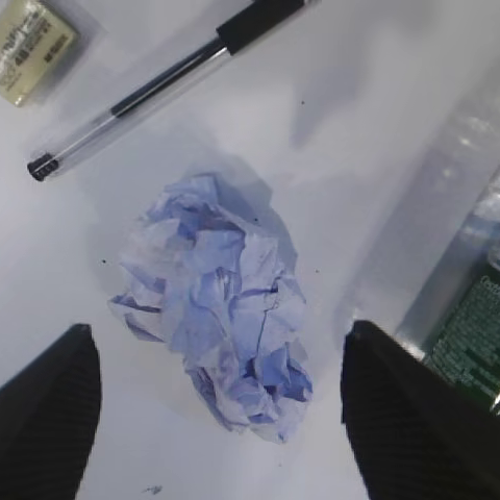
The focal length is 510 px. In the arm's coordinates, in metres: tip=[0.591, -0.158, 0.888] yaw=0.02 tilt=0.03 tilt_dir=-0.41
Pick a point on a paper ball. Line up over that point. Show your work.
Paper ball: at (217, 293)
Where the gripper would land: (211, 254)
Offset right in the image ≈ 0.001 m
Offset up in the image ≈ -0.008 m
Image right, in the arm's axes = (cos(yaw), sin(yaw)) = (cos(0.02), sin(0.02)) = (1.000, 0.020)
Image up, in the arm's axes = (-sin(yaw), cos(yaw)) = (-0.020, 1.000)
Move = offset right × image right + offset up × image up = 0.001 × (1.000, 0.020) + (-0.008) × (-0.020, 1.000) = (0.001, -0.008) m
Goal = tip + move = (0.591, -0.158) + (0.001, -0.008) = (0.592, -0.166) m
Length of the move = √(0.001² + (-0.008)²) = 0.008 m
Lined up before moving (within 0.02 m)? 0.008 < 0.02, so yes
